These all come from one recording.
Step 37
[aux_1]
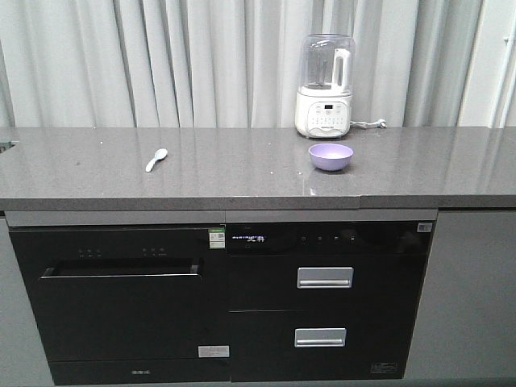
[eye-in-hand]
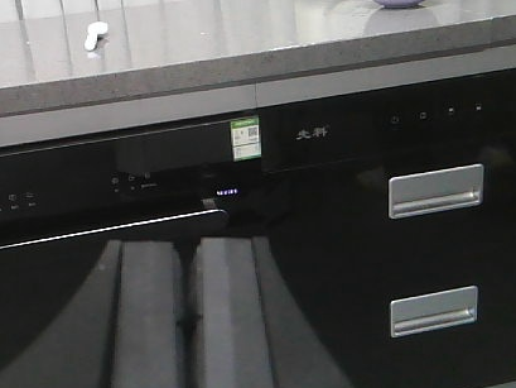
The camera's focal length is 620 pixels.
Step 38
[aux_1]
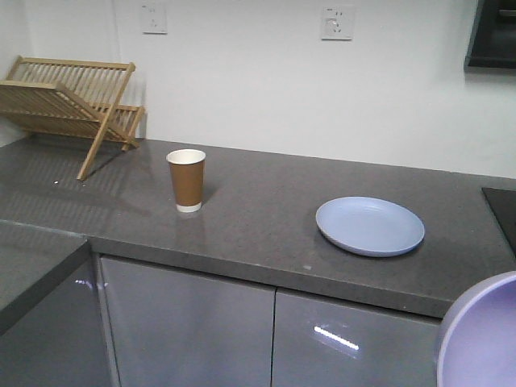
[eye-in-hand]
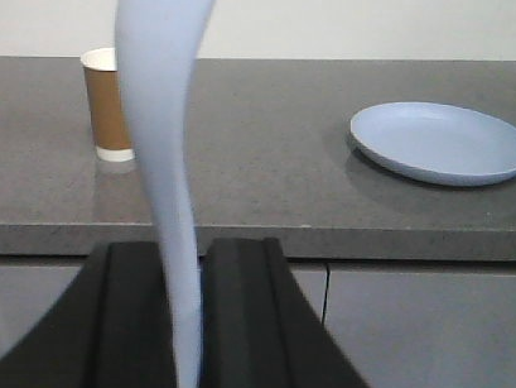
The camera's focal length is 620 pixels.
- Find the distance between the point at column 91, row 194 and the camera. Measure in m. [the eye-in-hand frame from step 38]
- Around 0.719 meters
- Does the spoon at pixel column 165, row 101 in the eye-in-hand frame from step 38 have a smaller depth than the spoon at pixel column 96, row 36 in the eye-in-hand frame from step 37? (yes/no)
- Yes
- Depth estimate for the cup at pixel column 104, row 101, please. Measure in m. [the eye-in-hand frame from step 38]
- Around 0.741 meters
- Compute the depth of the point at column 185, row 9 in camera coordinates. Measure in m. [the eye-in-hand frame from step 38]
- Around 0.091 meters
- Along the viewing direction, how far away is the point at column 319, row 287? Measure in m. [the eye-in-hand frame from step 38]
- Around 0.738 meters
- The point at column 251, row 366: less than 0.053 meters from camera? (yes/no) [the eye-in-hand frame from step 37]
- No
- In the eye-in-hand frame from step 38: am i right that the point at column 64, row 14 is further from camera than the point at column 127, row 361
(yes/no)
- Yes
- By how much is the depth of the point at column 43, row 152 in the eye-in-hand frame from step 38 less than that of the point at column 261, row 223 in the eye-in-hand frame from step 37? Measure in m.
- 0.233 meters
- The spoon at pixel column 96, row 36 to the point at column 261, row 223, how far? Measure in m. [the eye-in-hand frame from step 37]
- Around 0.431 meters
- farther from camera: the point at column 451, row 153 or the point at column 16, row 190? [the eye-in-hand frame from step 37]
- The point at column 451, row 153
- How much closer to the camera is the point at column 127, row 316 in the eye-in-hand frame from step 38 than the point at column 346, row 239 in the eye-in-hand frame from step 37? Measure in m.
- 0.998 meters
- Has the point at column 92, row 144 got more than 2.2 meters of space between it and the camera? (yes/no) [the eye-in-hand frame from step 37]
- No
